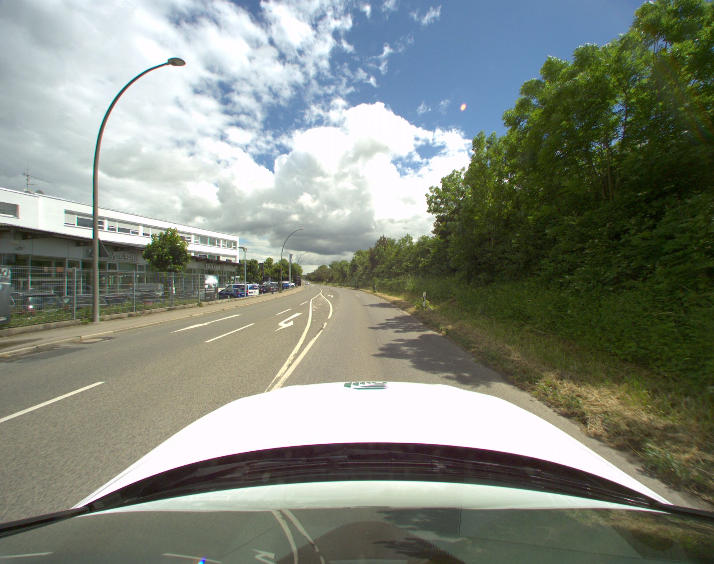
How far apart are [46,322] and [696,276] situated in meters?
17.0

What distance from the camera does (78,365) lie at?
5.14 metres

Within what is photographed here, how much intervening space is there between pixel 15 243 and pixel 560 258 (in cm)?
2953

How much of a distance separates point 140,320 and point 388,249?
3639 centimetres

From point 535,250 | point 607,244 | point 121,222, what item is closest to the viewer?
point 607,244

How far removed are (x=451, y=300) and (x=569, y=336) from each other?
7680 millimetres

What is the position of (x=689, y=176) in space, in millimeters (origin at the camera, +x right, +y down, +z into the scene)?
(6151, -1922, 5014)

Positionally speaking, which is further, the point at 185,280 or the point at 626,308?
the point at 185,280

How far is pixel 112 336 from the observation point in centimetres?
829

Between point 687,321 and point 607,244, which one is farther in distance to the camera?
point 607,244

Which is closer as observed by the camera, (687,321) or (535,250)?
(687,321)

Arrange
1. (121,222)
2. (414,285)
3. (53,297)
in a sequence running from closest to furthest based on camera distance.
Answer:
(53,297)
(414,285)
(121,222)

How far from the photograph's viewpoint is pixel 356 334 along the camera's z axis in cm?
790

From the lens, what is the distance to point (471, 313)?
9.75 metres

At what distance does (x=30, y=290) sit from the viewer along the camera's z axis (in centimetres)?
845

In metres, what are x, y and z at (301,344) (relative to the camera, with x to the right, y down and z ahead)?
(-1.51, 1.57, 6.65)

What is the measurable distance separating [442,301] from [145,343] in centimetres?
1231

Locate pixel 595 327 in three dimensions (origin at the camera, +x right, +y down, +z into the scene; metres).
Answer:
(4.37, 0.87, 5.00)

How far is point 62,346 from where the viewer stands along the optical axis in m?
7.11

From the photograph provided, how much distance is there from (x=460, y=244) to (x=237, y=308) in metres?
14.3

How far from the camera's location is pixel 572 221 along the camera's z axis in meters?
6.33

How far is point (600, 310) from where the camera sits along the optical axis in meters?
5.21

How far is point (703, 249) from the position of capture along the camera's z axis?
430 cm
